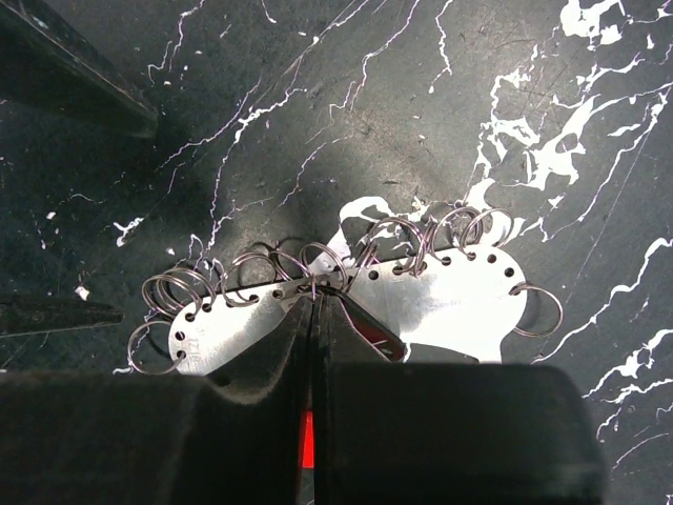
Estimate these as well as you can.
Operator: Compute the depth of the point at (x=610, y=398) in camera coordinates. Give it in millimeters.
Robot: about 182 mm
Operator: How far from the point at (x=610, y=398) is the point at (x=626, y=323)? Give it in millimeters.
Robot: about 35 mm
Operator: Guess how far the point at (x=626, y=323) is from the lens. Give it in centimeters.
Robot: about 17.6 cm
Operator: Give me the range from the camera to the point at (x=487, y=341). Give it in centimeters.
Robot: about 17.5 cm
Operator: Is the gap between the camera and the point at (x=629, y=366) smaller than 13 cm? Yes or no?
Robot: no
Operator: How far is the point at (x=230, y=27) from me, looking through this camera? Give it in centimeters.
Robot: about 15.4 cm
